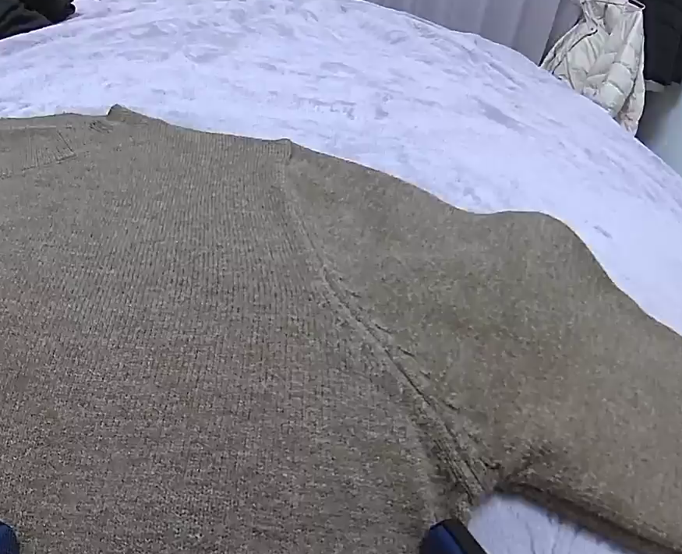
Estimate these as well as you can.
Any sweater in view?
Answer: Yes.
Is the spot at pixel (x=333, y=538) further away from the camera than the spot at pixel (x=304, y=252)?
Answer: No.
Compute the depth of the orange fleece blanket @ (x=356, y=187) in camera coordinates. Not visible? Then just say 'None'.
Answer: None
Measure how far the spot at pixel (x=162, y=184) and the spot at pixel (x=556, y=60) are from each other.
Answer: 78.2 in.
